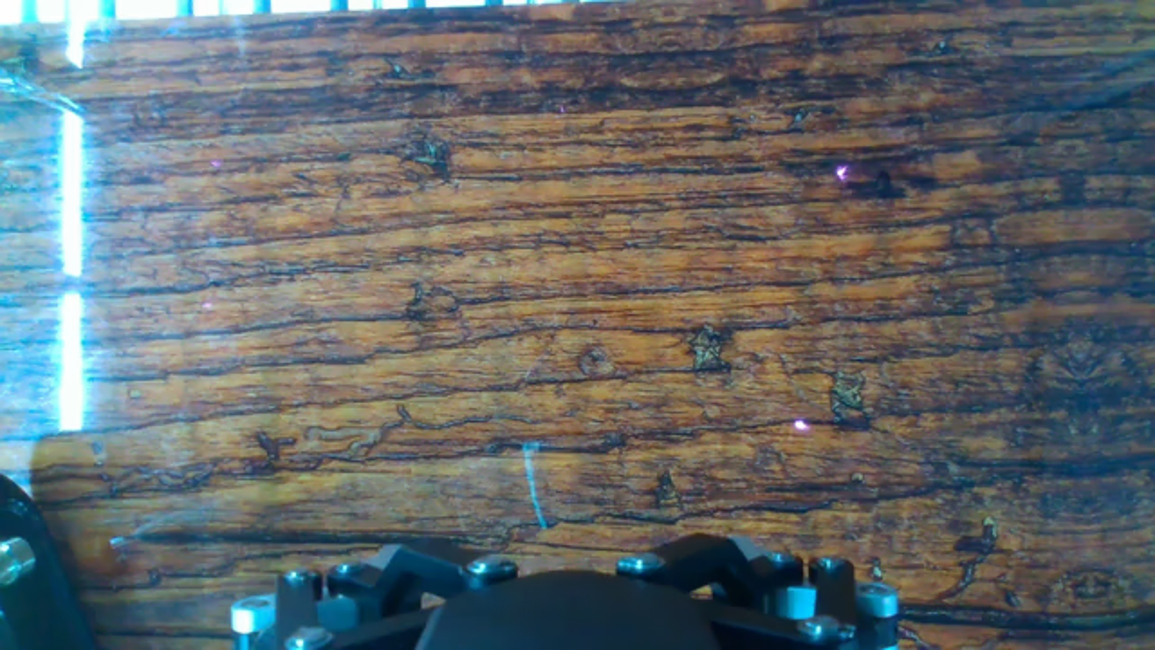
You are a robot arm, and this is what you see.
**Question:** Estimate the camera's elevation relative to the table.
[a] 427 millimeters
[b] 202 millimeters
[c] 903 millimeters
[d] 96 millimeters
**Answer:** a

